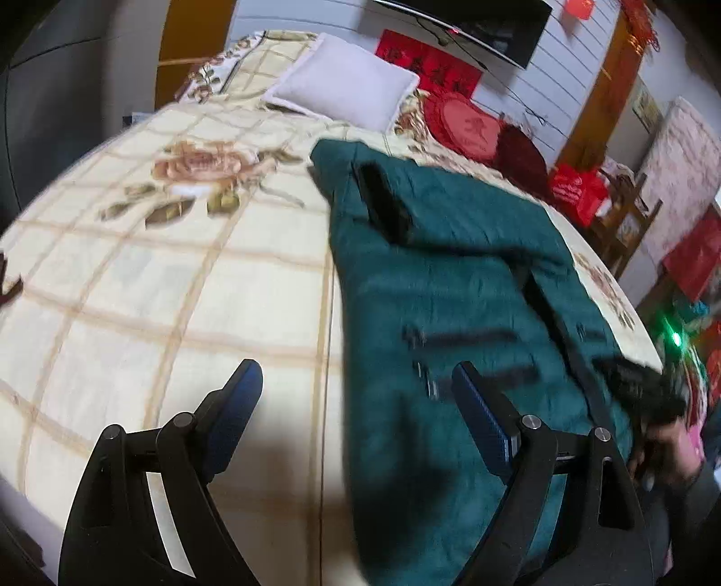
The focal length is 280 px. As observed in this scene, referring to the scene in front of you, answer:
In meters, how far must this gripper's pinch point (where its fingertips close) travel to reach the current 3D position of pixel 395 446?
0.05

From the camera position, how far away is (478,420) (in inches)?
3.25

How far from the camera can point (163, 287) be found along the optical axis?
18.6cm

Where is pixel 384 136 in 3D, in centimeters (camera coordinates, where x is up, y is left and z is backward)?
(43.7, -7.8, -67.9)

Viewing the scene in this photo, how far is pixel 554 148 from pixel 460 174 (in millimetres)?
1391

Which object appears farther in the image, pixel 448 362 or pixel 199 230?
pixel 199 230

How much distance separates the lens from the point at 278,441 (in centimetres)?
14.3

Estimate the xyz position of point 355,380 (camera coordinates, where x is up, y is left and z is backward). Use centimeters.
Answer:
(-5.4, 0.1, -16.9)

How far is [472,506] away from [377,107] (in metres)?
0.90

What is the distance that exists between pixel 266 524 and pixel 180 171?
0.41 meters

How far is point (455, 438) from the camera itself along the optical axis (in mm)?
142

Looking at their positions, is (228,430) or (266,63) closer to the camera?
(228,430)

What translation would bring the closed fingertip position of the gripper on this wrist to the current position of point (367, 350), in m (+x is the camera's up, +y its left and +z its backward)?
(-0.002, -0.008, -0.046)

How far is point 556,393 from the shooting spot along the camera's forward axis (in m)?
0.18

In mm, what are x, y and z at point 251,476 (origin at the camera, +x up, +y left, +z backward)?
(-102, 59, -123)

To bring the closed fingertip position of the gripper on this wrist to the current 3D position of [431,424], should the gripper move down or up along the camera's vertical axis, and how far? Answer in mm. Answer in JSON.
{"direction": "down", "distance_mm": 42}

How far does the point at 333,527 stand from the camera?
11.5cm

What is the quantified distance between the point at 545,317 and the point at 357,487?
26.5 cm

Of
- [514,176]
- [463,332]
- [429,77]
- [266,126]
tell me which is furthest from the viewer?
[514,176]

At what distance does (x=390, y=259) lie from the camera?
0.24 m

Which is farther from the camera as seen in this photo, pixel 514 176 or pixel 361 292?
pixel 514 176

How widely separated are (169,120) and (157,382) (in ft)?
1.77

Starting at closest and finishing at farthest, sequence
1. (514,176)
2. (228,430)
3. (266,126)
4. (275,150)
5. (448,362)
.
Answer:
(228,430), (448,362), (275,150), (266,126), (514,176)

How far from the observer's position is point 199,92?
1.910 ft

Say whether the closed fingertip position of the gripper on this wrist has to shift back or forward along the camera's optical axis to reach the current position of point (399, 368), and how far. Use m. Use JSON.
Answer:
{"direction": "forward", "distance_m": 0.042}

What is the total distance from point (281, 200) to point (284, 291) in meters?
0.14

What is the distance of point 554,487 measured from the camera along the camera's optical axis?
4.78 inches
